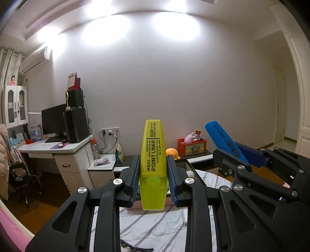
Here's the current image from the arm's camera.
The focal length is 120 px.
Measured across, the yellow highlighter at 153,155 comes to 2.5 centimeters.
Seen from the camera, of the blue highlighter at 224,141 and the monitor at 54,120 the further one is the monitor.
